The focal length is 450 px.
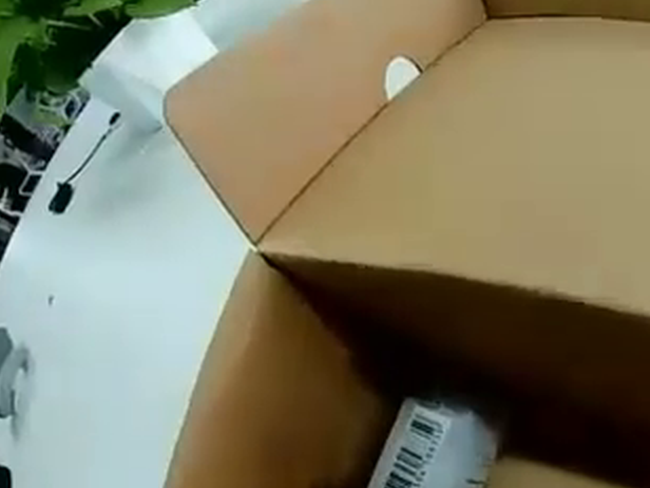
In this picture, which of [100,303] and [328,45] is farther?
[100,303]

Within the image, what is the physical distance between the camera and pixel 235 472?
94mm

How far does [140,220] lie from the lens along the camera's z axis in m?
0.395

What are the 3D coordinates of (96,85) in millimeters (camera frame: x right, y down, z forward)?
(-277, -204, 466)

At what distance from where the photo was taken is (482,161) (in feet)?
0.301

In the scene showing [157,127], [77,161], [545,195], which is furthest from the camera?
[77,161]

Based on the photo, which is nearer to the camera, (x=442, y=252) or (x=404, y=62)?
(x=442, y=252)

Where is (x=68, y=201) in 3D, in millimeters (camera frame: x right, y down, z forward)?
(-427, -92, 656)

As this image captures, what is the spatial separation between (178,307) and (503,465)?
224 millimetres

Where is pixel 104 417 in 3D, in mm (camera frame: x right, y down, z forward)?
(-168, 116, 282)

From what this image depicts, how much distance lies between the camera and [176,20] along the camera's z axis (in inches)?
18.07

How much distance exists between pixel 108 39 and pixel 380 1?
0.405m

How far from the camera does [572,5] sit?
0.138 m

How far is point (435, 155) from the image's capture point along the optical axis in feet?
0.331

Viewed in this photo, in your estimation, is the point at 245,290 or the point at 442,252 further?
the point at 245,290

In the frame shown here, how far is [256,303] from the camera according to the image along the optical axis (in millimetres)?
100

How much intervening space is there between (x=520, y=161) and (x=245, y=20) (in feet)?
1.926

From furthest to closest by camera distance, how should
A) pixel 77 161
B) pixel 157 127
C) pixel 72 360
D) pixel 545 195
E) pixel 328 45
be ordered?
pixel 77 161, pixel 157 127, pixel 72 360, pixel 328 45, pixel 545 195

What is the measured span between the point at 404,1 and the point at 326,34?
39mm

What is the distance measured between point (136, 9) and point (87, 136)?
567mm

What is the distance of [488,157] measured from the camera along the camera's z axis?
9.2 centimetres

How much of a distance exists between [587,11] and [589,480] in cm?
17.0

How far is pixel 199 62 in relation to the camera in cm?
50.2
